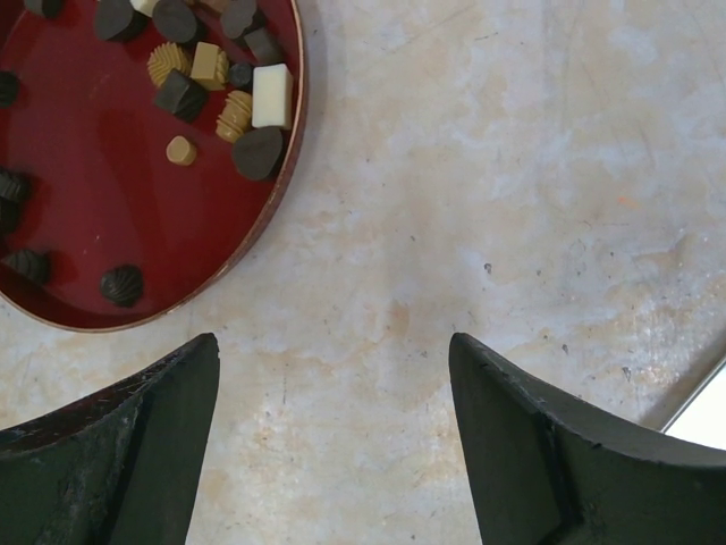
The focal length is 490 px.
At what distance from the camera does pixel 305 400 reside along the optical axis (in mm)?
293

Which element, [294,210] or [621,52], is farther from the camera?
[294,210]

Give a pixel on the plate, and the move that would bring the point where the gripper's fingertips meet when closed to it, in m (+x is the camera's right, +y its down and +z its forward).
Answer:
(93, 204), offset (-0.185, -0.070, 0.197)

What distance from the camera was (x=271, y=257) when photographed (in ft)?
1.00

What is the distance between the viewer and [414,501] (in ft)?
0.89

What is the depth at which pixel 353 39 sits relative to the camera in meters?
0.30

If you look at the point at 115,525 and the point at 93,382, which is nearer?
the point at 115,525

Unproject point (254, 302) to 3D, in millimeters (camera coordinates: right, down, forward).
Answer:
(-68, 19, 307)

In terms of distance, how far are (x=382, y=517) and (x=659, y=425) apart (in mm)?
152

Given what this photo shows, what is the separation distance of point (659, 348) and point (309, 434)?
0.19 m

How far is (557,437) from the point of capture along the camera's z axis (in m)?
0.08

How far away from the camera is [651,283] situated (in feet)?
0.80

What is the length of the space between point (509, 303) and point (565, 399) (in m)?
0.17

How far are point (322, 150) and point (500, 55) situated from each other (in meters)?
0.11

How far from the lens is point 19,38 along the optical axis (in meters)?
0.37

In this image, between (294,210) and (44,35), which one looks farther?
(44,35)

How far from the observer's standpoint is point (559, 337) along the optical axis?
254 millimetres

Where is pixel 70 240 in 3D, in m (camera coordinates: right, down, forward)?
(-0.214, -0.024, 0.350)
